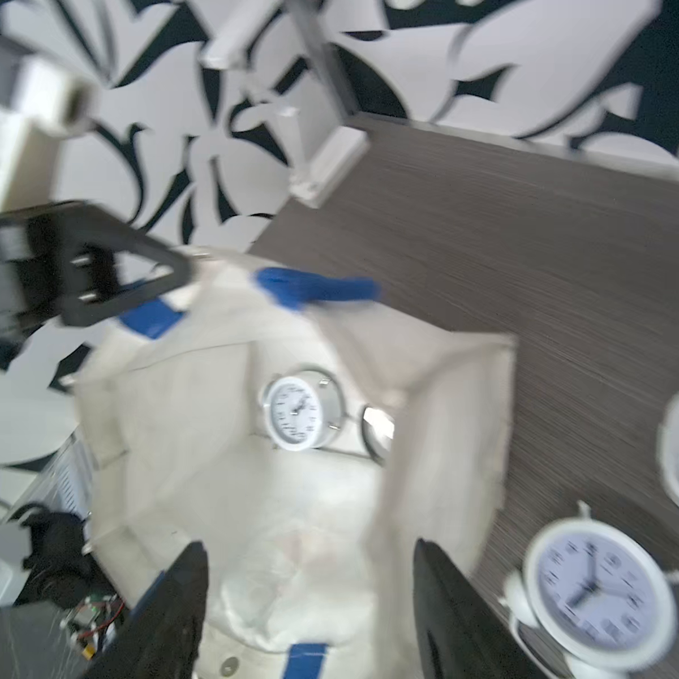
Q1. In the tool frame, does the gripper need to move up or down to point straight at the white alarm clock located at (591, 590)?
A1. down

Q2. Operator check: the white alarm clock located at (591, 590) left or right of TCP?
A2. right

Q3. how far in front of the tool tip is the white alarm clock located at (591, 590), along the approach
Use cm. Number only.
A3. 11.0

